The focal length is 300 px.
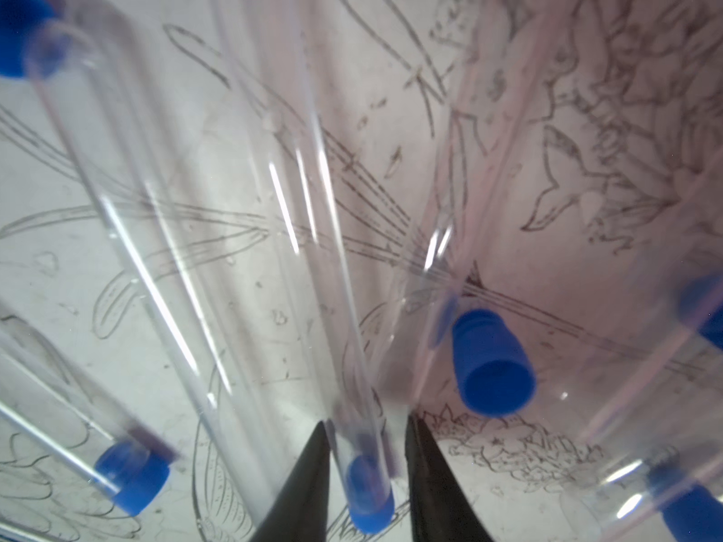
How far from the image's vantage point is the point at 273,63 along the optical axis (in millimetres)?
59

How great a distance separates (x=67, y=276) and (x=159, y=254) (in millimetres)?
30

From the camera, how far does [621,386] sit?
8.2 cm

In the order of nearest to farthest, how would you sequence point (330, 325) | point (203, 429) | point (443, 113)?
point (443, 113) → point (330, 325) → point (203, 429)

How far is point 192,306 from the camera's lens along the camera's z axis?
0.282 ft

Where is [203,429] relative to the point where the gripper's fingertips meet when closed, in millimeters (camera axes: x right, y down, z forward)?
(-58, 2, 12)

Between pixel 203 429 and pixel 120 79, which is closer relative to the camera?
pixel 120 79

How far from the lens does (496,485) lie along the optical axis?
0.347 ft

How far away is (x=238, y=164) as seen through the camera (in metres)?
0.07

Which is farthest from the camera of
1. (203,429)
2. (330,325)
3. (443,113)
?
(203,429)

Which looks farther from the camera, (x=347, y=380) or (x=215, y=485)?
(x=215, y=485)

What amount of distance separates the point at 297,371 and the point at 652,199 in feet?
0.31

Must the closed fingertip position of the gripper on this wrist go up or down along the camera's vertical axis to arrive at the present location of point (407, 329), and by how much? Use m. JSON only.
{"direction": "up", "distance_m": 0.034}

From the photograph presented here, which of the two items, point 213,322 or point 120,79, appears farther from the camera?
point 213,322

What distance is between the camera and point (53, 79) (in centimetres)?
6.4

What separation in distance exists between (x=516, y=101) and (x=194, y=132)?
0.217 feet

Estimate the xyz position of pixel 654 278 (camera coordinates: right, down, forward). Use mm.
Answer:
(68, 1, 69)

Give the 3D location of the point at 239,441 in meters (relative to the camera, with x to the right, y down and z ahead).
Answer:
(-0.043, 0.056, 0.109)

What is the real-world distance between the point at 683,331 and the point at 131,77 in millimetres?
137

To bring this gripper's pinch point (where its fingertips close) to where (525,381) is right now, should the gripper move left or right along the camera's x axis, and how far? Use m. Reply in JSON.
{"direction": "right", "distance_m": 0.030}

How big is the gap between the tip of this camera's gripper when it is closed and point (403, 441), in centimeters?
1.2

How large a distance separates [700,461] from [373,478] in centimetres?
10.1

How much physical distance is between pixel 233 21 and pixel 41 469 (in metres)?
0.18

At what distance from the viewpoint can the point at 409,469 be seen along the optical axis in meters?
0.10

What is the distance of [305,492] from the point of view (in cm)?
6.8

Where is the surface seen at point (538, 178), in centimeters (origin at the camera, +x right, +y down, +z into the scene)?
(3.7, -1.8, 6.3)

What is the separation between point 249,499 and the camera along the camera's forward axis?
0.408 feet
